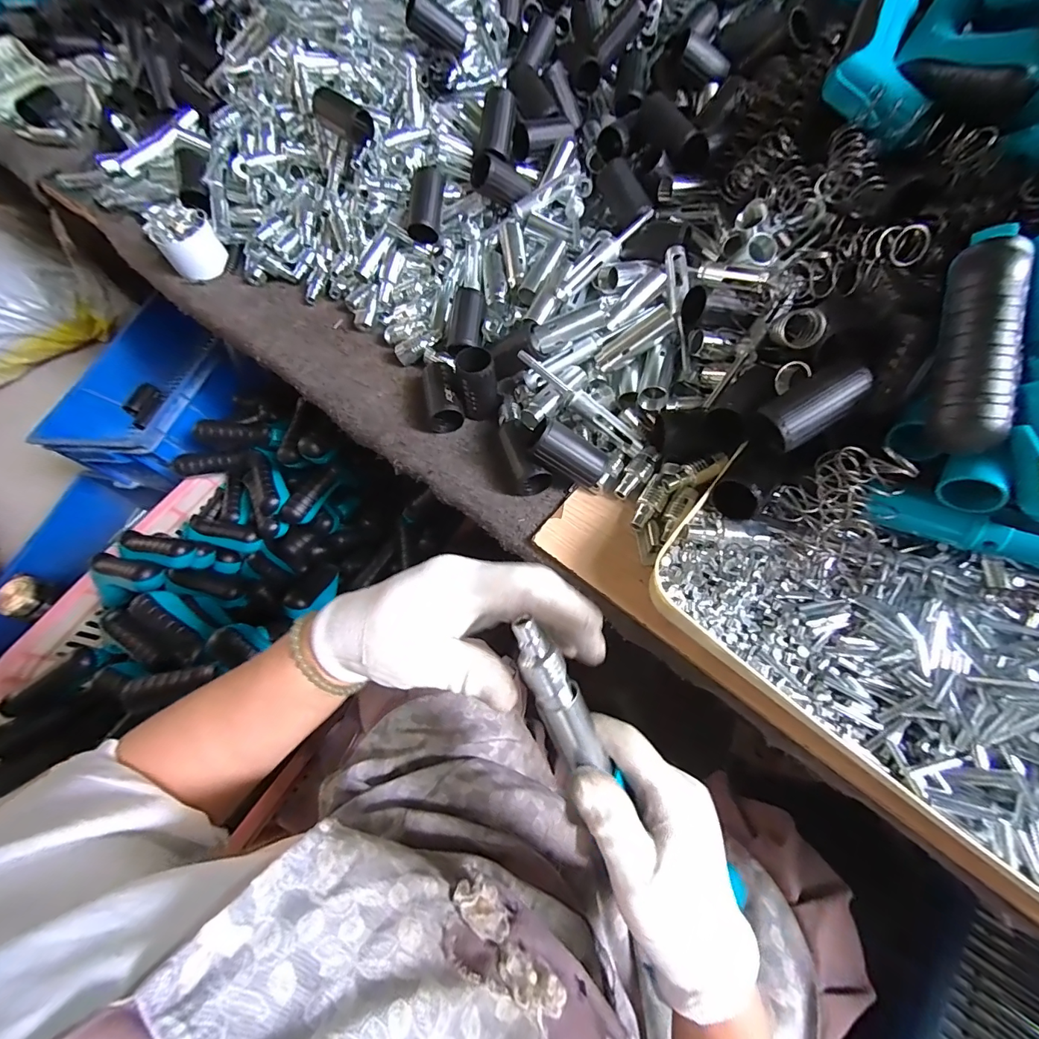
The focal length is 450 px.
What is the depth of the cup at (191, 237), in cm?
53.1
